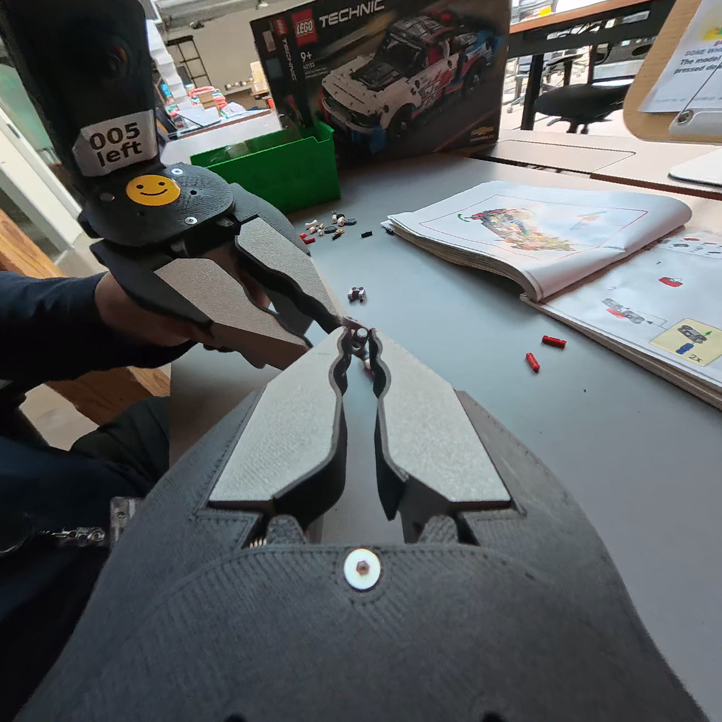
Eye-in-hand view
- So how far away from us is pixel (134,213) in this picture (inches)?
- Somewhere near 6.1 inches.
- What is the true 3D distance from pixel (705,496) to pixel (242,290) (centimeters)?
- Estimated: 24.5 centimeters.
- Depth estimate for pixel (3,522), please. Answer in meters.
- About 0.184 meters.
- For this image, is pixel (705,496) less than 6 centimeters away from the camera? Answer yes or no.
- No.
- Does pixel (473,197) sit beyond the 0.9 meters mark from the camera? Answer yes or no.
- No.
